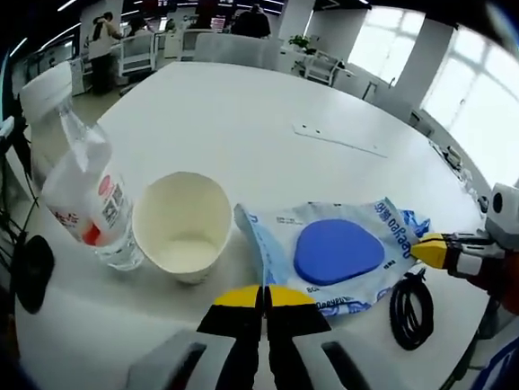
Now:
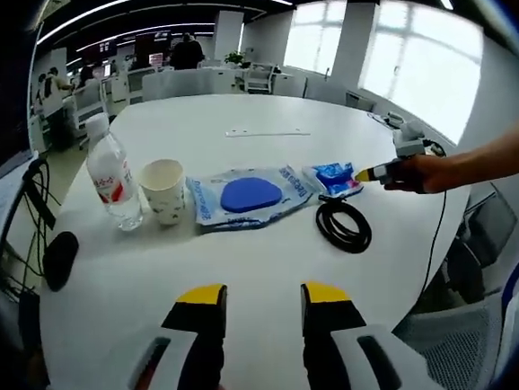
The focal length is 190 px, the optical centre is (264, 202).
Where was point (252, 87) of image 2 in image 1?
[313, 76]
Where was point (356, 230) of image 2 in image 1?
[420, 321]
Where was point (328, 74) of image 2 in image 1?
[392, 84]
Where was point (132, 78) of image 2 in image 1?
[187, 36]
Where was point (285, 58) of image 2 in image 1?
[350, 55]
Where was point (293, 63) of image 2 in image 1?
[358, 62]
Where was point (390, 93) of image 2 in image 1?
[450, 124]
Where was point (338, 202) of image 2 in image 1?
[417, 281]
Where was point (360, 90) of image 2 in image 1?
[421, 111]
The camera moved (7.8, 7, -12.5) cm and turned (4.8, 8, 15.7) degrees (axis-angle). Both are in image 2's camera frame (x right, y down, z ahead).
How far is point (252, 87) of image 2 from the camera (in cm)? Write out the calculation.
Same point in image 1: (313, 76)
Lens distortion: too large to triangulate
Estimated depth: about 289.7 cm
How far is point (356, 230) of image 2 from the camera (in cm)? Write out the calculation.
Same point in image 1: (420, 321)
Lens distortion: too large to triangulate
Estimated depth: about 31.0 cm
